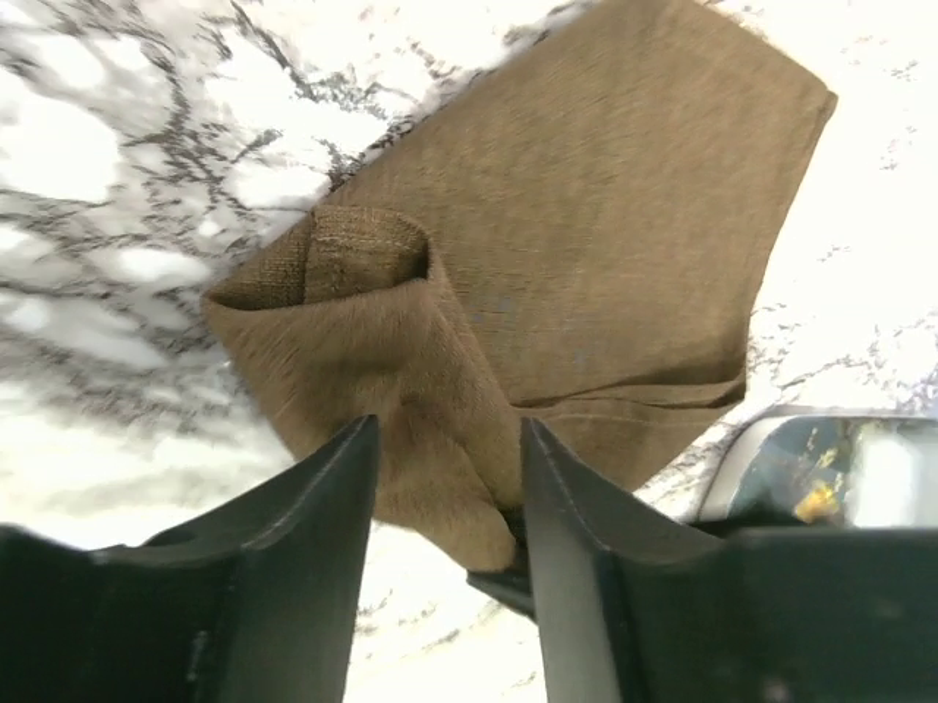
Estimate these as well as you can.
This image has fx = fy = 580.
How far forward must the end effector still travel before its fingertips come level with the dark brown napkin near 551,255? 0.082 m
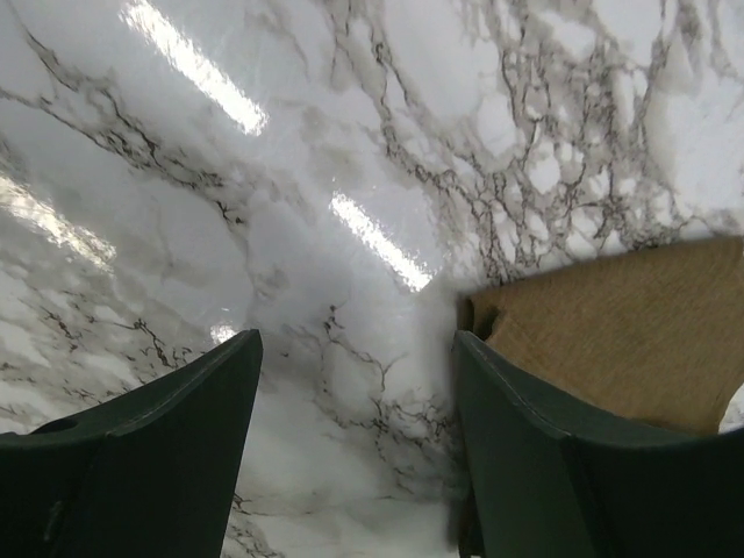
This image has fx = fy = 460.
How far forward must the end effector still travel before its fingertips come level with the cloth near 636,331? 0.099 m
